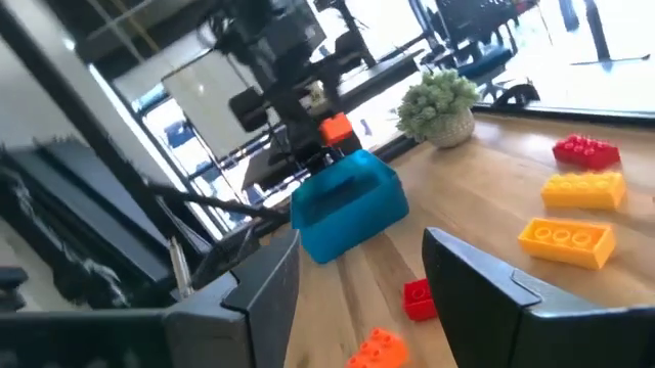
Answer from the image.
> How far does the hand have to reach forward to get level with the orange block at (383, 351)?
~4.8 inches
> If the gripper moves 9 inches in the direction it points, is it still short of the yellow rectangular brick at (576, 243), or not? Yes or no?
no
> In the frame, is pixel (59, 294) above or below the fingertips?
below
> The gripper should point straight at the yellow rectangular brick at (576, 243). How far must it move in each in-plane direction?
right: 7.6 inches, down: 3.5 inches
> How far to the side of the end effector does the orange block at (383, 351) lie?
right: 1.2 inches
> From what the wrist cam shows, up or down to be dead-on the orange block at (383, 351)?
down
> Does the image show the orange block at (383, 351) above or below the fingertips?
below
